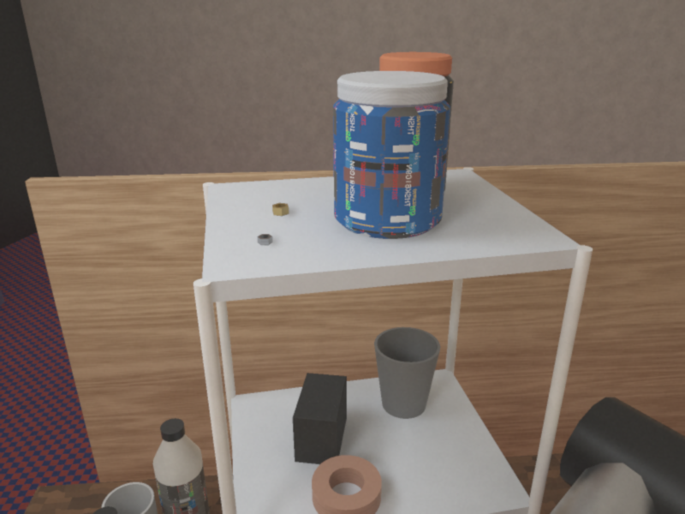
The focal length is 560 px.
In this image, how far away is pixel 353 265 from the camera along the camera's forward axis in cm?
37.4

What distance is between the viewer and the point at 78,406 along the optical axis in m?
2.468

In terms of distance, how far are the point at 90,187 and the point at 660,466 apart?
0.839m

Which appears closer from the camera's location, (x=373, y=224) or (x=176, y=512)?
(x=373, y=224)

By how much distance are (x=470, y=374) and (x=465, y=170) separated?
0.635 metres

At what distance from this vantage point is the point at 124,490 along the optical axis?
763 mm

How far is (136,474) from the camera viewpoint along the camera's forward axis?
1.147m

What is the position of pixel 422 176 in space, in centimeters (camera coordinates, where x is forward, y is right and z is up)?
(39.4, 5.6, 5.7)

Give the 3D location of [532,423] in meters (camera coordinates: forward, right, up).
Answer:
(1.176, 0.397, -0.349)

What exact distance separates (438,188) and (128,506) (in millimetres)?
651

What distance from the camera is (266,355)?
105.3 centimetres

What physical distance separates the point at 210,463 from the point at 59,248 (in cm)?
53.0

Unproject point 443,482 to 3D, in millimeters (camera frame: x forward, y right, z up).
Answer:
(528, 95, -212)

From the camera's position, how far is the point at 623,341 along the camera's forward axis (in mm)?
1106

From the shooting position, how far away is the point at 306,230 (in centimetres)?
43.0

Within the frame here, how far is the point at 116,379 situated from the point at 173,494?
1.247 feet

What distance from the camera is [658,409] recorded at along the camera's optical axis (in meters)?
1.188

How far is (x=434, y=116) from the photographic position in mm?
381

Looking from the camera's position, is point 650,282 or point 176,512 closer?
point 176,512

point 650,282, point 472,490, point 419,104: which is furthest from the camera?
point 650,282

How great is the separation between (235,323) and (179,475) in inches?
13.23

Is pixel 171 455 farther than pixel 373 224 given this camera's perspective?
Yes

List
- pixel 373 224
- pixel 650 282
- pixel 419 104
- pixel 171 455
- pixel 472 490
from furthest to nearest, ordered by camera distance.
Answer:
pixel 650 282
pixel 171 455
pixel 472 490
pixel 373 224
pixel 419 104
